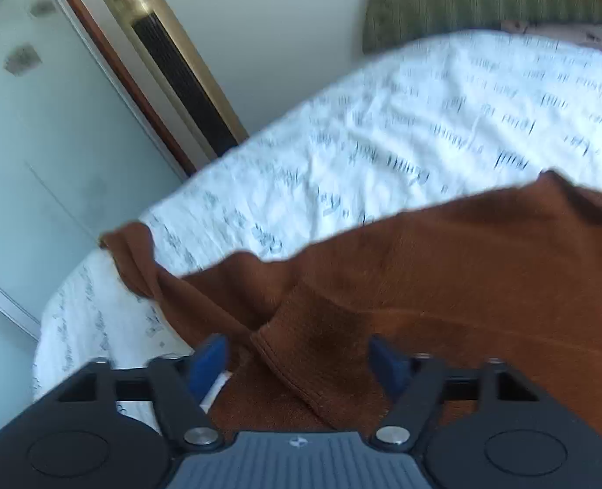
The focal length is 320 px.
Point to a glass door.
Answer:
(10, 136)

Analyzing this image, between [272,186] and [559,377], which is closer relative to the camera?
[559,377]

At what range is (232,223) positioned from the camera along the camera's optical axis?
1.073 ft

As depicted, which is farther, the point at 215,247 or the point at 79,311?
the point at 79,311

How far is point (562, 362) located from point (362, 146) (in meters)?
0.27

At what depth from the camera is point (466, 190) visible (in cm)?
24.1

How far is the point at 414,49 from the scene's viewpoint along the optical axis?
0.51m

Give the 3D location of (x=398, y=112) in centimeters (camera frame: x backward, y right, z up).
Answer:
(-34.1, 11.1, 15.2)

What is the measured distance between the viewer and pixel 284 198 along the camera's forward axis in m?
0.32

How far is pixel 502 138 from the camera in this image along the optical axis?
262 millimetres

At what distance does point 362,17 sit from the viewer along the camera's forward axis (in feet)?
2.47

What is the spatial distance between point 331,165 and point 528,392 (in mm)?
287

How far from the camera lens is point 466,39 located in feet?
1.38

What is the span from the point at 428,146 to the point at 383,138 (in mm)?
51

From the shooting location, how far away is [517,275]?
0.17 m

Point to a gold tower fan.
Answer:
(170,62)

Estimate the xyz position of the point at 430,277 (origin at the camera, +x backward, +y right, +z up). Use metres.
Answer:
(-0.196, 0.083, -0.021)

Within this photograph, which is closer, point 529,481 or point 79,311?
point 529,481

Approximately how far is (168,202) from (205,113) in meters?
0.47
